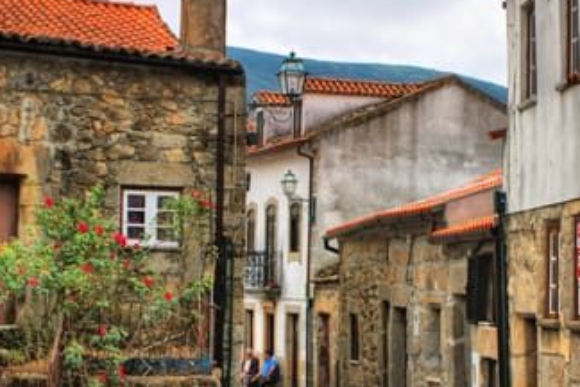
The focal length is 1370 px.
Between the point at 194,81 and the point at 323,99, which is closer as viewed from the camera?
the point at 194,81

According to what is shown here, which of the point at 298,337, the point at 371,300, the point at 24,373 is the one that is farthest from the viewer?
the point at 298,337

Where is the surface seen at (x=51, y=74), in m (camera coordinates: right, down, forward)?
(-2.71, -1.35, 15.73)

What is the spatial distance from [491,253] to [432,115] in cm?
1480

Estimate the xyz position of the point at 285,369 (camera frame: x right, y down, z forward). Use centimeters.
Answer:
(-10, 418, 3267)

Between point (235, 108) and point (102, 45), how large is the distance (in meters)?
1.82

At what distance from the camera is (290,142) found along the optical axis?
31.6m

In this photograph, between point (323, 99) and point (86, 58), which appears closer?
point (86, 58)

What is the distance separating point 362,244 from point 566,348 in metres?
11.2

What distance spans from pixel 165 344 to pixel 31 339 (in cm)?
154

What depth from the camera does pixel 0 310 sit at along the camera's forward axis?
15726 mm

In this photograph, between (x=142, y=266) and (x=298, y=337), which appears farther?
(x=298, y=337)

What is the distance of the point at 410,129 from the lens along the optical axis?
3056 centimetres

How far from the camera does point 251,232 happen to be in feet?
119

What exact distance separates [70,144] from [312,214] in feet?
51.0

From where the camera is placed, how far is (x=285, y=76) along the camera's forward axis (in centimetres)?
2674

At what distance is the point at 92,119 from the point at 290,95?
36.6 ft

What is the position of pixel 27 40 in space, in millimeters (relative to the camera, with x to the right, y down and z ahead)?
(-2878, -1682, 15229)

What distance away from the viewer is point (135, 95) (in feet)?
52.7

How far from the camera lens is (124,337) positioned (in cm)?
1501

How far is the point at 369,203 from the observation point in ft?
101

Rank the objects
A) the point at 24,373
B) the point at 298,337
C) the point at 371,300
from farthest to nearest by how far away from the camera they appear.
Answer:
1. the point at 298,337
2. the point at 371,300
3. the point at 24,373

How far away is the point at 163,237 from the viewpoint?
16349 mm
